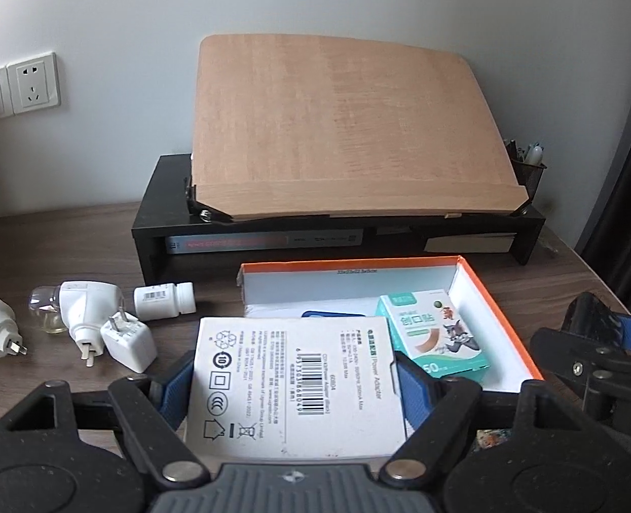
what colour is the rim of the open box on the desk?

the rim is orange.

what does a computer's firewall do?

blocks unwanted network traffic

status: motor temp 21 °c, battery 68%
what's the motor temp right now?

21 °c

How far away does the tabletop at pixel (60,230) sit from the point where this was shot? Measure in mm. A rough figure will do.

Roughly 439 mm

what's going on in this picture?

a black gripper is at a printed white box on a wooden desk, with an open box, some plug adapters and a wooden stand on a black riser around it.

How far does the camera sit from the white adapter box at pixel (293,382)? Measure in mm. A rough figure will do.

Roughly 121 mm

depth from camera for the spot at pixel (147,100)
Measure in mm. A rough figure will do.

Roughly 445 mm

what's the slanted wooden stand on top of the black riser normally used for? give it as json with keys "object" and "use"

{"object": "slanted wooden stand", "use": "holding a book or papers up at an angle for reading"}

